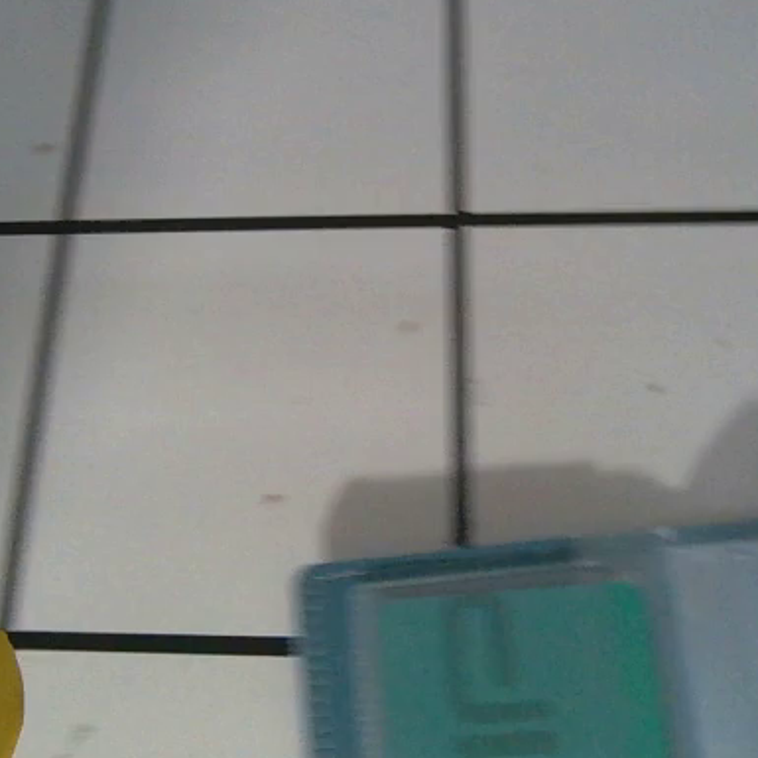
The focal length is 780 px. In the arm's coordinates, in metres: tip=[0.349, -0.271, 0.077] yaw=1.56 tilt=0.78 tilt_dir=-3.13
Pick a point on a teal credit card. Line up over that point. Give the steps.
Teal credit card: pixel (522, 719)
Spot straight below the gripper: (407, 661)
Gap right in the picture ≈ 0.022 m
Gap up in the picture ≈ -0.012 m
Picture right, in the arm's axes = (cos(yaw), sin(yaw)) = (cos(1.56), sin(1.56)) = (0.011, 1.000)
Picture up, in the arm's axes = (-sin(yaw), cos(yaw)) = (-1.000, 0.011)
Move = gap right · picture right + gap up · picture up = 0.022 · (0.011, 1.000) + (-0.012) · (-1.000, 0.011) = (0.012, 0.022) m
Goal = tip + move = (0.349, -0.271) + (0.012, 0.022) = (0.361, -0.249) m
Distance to move = √(0.012² + 0.022²) = 0.025 m
Already lined up (within 0.02 m)? 0.025 ≥ 0.02, so no
